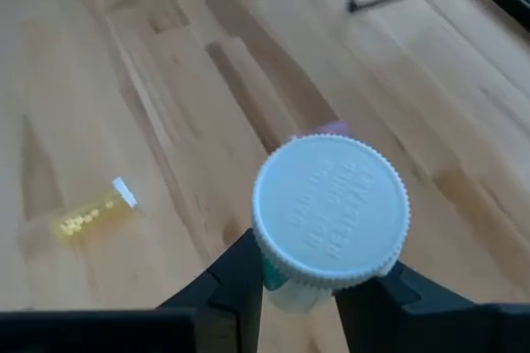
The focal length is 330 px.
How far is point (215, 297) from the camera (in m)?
0.063
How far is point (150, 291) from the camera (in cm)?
25.3
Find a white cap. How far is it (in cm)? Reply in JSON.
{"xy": [332, 209], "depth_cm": 6.1}
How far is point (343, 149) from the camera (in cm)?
6.6
